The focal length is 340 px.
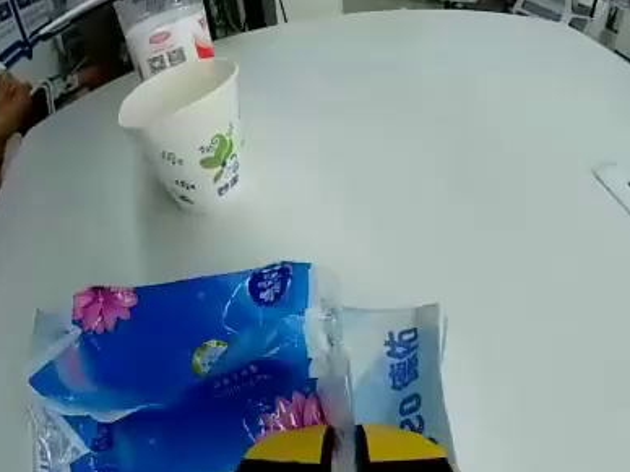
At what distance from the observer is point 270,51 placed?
0.39 m

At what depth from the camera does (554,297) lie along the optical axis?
0.16 m

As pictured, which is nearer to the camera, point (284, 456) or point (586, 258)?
point (284, 456)

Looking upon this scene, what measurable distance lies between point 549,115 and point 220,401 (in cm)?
36.6

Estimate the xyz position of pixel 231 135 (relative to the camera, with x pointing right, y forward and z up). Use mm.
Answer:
(-46, 180, 56)

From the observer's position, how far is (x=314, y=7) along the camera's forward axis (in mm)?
1617

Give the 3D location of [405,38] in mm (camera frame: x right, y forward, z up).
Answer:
(116, 398, 270)

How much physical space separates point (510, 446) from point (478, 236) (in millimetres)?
119

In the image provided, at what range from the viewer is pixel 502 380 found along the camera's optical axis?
5.24 inches

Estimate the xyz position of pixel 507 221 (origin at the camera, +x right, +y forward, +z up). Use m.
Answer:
(0.119, 0.191, 0.012)

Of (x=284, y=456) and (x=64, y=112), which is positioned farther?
(x=64, y=112)

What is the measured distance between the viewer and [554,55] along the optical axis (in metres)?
0.40

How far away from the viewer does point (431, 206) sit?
0.20 meters

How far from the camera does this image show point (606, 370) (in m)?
0.12

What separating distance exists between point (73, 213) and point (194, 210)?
0.410 feet

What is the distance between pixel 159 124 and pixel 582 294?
0.24 m

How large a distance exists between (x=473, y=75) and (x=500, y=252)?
0.25 m

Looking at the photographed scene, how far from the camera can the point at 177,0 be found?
16.5 cm

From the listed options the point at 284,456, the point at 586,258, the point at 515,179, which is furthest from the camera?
the point at 515,179

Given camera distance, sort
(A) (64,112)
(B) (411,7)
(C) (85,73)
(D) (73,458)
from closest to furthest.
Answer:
(D) (73,458) < (A) (64,112) < (C) (85,73) < (B) (411,7)

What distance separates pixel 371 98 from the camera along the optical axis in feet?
0.95

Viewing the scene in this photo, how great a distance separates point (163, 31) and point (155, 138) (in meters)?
0.08

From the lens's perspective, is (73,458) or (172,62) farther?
(172,62)
